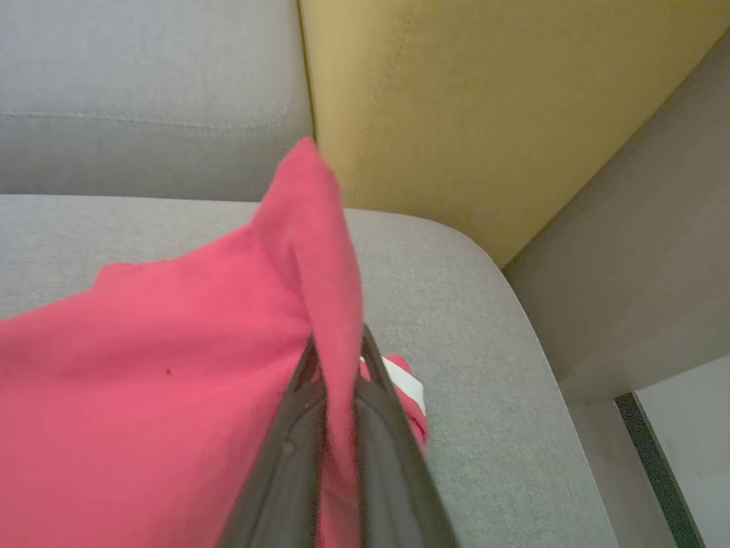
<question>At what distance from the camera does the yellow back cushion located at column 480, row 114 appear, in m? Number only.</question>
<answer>0.342</answer>
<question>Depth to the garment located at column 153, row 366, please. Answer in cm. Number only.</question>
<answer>17.5</answer>
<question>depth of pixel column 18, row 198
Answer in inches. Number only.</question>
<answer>10.4</answer>
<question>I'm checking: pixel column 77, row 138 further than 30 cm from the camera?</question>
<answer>yes</answer>
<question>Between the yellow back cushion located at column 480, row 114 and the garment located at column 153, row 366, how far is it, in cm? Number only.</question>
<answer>32.0</answer>
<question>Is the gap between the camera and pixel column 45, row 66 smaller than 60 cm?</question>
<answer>yes</answer>
